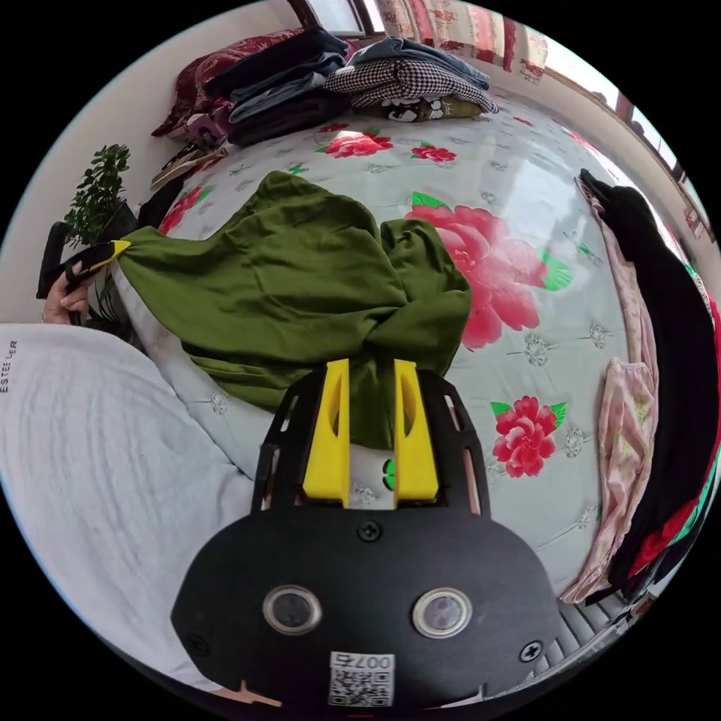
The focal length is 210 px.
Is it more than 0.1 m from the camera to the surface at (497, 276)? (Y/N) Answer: Y
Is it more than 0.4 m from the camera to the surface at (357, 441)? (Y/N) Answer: N
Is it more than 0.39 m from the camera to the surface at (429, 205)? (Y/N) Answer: N
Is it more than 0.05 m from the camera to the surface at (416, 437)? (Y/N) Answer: Y
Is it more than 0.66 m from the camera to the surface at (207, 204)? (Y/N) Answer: N
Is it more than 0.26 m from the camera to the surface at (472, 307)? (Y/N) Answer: N
